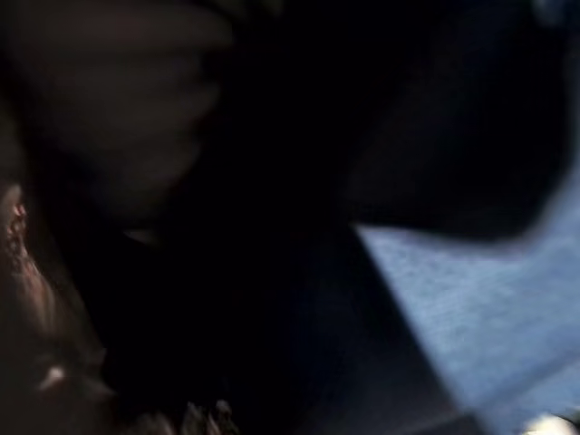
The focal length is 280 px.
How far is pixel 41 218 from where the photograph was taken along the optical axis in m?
0.102

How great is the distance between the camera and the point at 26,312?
0.096 metres

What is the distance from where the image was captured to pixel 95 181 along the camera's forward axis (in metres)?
0.110

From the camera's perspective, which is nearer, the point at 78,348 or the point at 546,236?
the point at 546,236

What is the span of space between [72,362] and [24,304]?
0.083 feet

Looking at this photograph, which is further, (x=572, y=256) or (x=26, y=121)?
(x=26, y=121)

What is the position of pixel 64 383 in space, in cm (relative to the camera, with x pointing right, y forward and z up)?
(-6.8, 9.2, -4.9)

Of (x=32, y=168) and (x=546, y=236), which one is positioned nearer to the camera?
(x=546, y=236)

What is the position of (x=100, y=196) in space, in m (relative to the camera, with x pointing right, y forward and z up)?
(-0.069, 0.112, 0.014)

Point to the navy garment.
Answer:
(471, 307)

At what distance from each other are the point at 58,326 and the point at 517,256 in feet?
0.477

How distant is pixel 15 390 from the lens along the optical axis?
10.1 centimetres

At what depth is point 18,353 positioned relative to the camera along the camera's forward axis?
0.097m

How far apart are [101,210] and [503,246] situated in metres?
0.137

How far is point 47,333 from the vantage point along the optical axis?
0.320 feet

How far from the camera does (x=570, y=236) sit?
0.243 ft

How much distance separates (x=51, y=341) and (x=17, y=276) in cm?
2.5

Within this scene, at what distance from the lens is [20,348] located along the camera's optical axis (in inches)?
3.76
